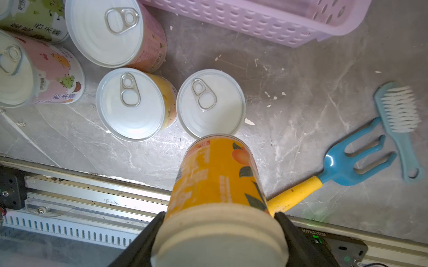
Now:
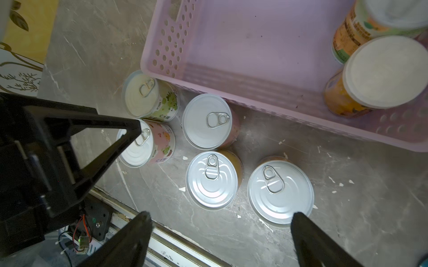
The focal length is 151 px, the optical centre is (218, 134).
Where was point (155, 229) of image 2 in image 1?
[88, 180]
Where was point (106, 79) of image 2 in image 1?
out of view
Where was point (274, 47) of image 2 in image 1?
out of view
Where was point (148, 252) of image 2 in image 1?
[89, 204]
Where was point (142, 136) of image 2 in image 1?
[9, 57]
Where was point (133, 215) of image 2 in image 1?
[56, 172]
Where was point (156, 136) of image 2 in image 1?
[37, 56]
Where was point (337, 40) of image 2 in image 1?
out of view
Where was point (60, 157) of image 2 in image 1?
moved
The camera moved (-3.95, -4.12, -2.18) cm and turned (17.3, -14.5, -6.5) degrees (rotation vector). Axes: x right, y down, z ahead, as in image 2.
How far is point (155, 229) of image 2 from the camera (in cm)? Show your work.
Match in image 1: (88, 180)
Lens distortion: small, but non-square pixels can throw off triangulation
Estimated depth ≈ 29.4 cm
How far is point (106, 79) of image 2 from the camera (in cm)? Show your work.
Match in image 1: out of view, so can't triangulate
Estimated depth ≈ 35.0 cm
